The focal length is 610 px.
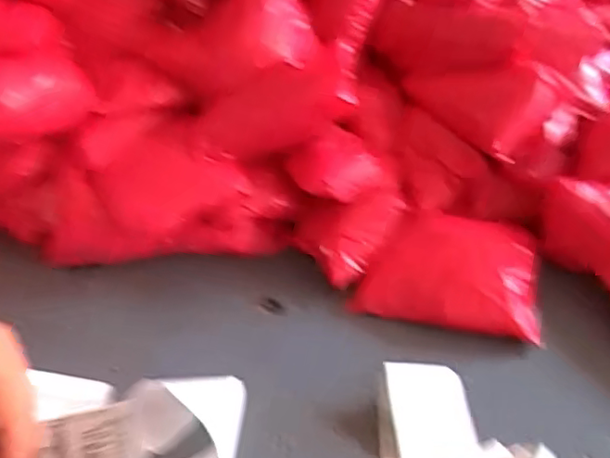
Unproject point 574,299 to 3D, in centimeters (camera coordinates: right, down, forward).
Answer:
(32.5, 8.6, 73.5)

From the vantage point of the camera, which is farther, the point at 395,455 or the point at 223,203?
the point at 223,203

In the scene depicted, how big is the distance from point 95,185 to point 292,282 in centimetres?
29.2

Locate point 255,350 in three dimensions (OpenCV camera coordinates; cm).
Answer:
(-5.8, 14.2, 71.1)

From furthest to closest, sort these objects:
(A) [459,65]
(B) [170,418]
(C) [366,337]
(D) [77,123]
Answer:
(A) [459,65] → (D) [77,123] → (C) [366,337] → (B) [170,418]

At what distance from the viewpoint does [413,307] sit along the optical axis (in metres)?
0.731

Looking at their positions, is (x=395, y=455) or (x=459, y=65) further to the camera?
(x=459, y=65)

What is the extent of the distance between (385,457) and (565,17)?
29.34 inches

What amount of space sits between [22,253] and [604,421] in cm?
76.9

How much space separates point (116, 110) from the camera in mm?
802

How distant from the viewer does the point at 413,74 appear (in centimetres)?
96.5

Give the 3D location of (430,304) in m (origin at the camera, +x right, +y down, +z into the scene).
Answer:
(0.150, 0.090, 0.725)

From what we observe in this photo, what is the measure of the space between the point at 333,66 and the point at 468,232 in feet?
0.865

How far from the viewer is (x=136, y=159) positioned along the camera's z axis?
789 mm

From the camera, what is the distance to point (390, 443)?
2.001 feet

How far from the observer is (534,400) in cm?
64.8

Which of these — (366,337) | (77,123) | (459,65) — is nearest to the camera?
(366,337)

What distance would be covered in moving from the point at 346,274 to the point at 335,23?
35.8 centimetres

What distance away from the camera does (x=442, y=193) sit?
0.798 meters

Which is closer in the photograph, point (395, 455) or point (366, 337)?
point (395, 455)

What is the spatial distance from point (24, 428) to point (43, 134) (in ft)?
1.912

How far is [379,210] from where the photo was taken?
0.800 meters

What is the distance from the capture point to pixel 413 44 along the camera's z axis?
91.3 cm
